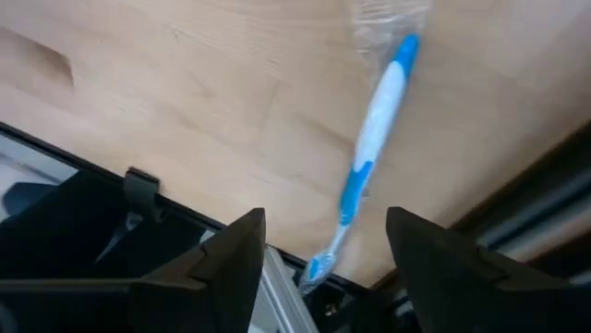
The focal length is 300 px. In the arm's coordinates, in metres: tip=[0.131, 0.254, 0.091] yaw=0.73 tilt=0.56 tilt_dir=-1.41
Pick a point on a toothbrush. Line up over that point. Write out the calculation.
Toothbrush: pixel (382, 110)
Where the gripper would land: (362, 105)
Offset right in the image ≈ 0.011 m
Offset up in the image ≈ 0.002 m
Image right, in the arm's axes = (cos(yaw), sin(yaw)) = (cos(0.73), sin(0.73)) = (0.745, 0.667)
Image up, in the arm's axes = (-sin(yaw), cos(yaw)) = (-0.667, 0.745)
Move = offset right * image right + offset up * image up = 0.011 * (0.745, 0.667) + 0.002 * (-0.667, 0.745) = (0.007, 0.009) m
New position = tip + move = (0.131, 0.254) + (0.007, 0.009) = (0.138, 0.263) m
Length of the move = sqrt(0.007^2 + 0.009^2) = 0.011 m
Lined up to begin with (within 0.02 m)? 0.011 < 0.02, so yes
